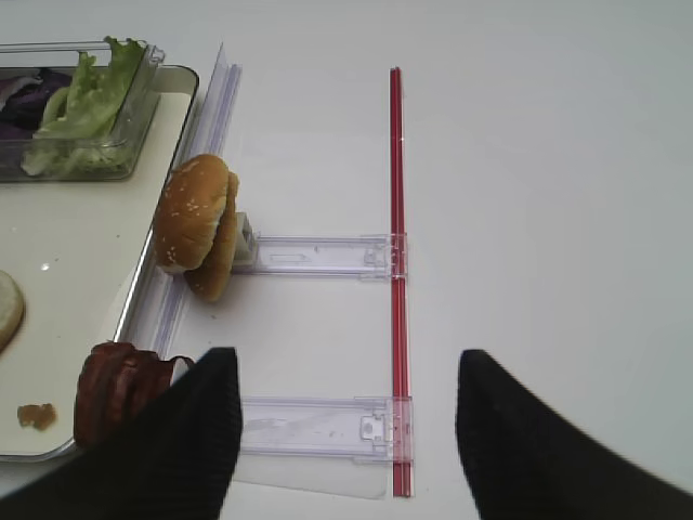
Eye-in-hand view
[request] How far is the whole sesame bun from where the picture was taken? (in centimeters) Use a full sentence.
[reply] In this image, the depth of the whole sesame bun is roughly 31.8 cm.
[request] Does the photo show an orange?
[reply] No.
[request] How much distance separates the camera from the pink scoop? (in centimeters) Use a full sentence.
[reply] I can't see the pink scoop here.
